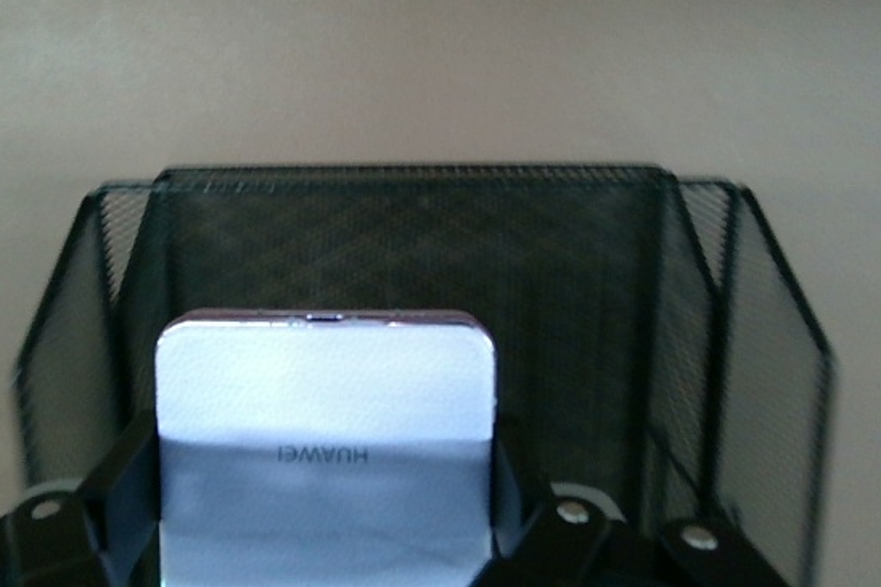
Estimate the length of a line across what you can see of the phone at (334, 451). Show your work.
True size ~ 7.5 cm
Edges: (161, 451), (489, 451)
Apparent size = 489 - 161 = 328 px
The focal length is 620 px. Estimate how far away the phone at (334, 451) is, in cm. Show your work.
Distance = focal length * true size / apparent size = 620 * 7.5 / 328 = 14.2 cm
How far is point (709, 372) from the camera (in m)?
0.26
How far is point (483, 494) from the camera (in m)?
0.14
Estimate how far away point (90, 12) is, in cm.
28.8
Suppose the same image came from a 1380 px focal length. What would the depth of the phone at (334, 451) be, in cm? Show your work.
Distance = focal length * true size / apparent size = 1380 * 7.5 / 328 = 31.6 cm
